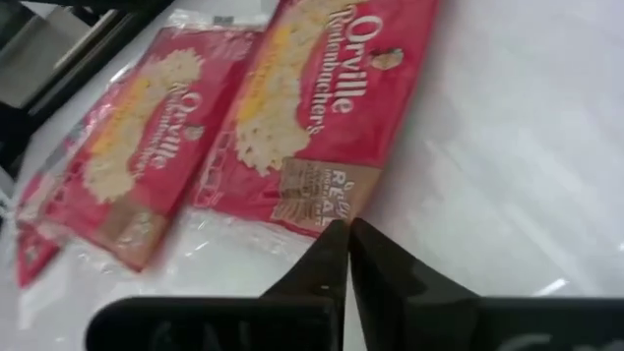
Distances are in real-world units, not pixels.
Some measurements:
The spot at column 239, row 45 to the spot at column 421, row 122, how far? Tell me briefly.
About 116 mm apart.
Calculate the distance from the spot at column 1, row 276 to the spot at column 424, row 202. Tell me briefly.
Close to 294 mm.
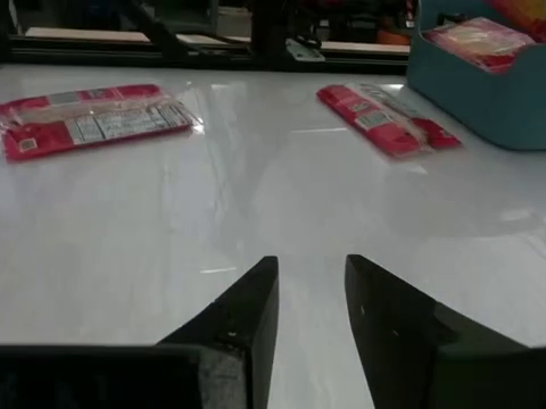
The spot at column 41, row 59 to the spot at column 516, row 180, how far? Tell me briefly.
About 574 mm apart.
Calculate the distance from the spot at column 375, row 72 to the spot at column 402, row 217. Tell me briefly.
Close to 364 mm.
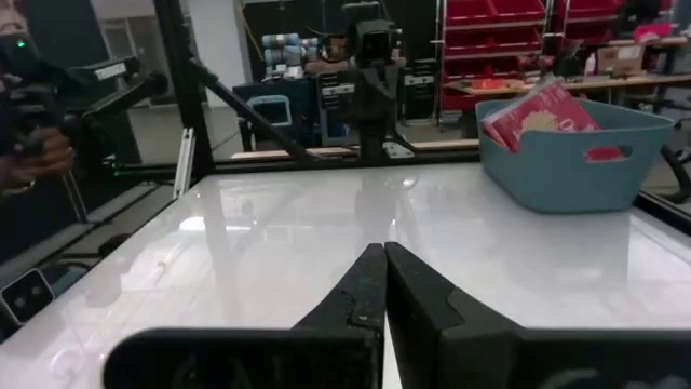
The spot at column 329, row 142 to the spot at column 327, row 84, how far? Tell me briefly.
About 2389 mm apart.
Calculate the distance from the spot at column 225, row 247 to the spot at column 230, row 209. Tell me briefly.
Close to 127 mm.
